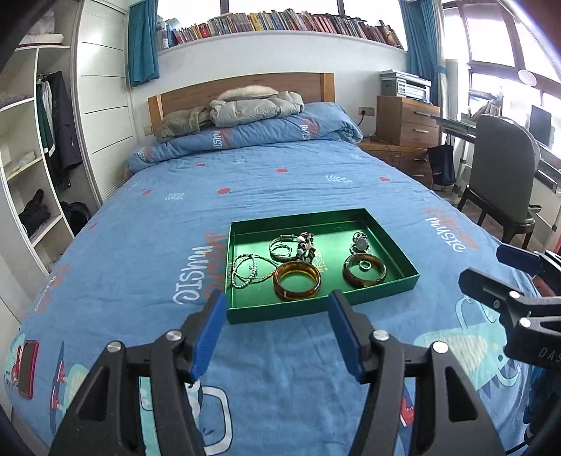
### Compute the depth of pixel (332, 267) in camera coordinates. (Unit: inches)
Depth: 14.3 in.

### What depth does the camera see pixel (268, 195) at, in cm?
I'd estimate 62.4 cm.

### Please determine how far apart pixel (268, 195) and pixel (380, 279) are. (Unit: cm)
They're about 41.1 cm apart.

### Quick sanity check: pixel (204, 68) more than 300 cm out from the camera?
Nope.

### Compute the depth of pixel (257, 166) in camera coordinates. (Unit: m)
Depth: 0.868 m.

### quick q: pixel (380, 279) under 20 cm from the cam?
Nope.

